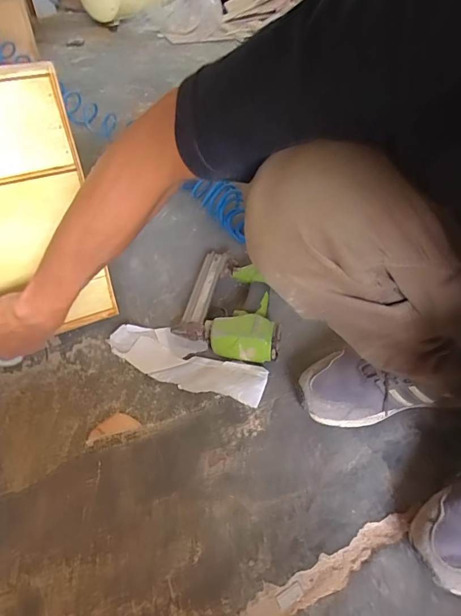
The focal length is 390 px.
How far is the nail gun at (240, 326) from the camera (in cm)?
66.8
